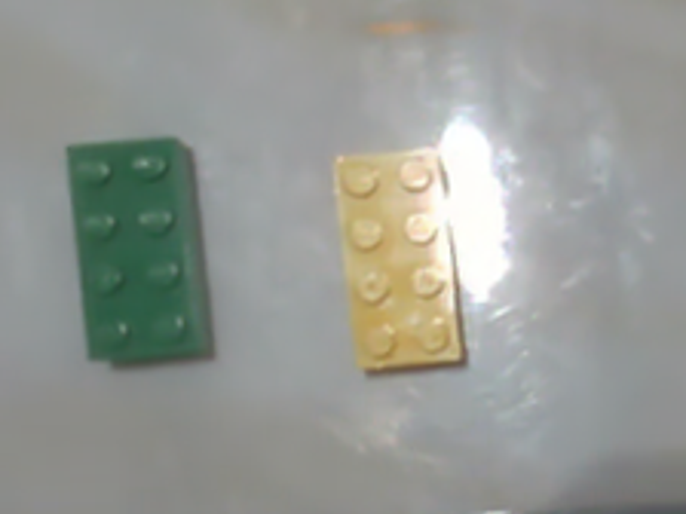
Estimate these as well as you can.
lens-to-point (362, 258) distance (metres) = 0.209
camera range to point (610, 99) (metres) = 0.214
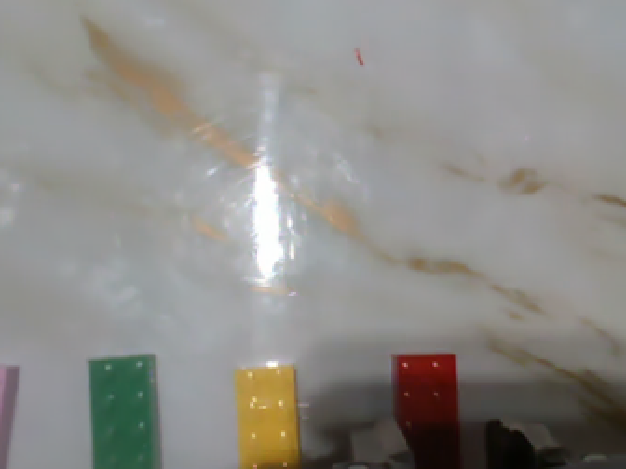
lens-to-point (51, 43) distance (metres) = 0.237
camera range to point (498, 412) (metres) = 0.232
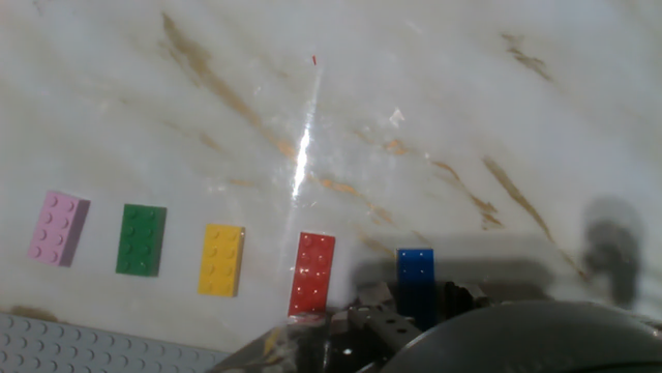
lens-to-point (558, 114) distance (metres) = 0.227
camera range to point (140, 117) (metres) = 0.228
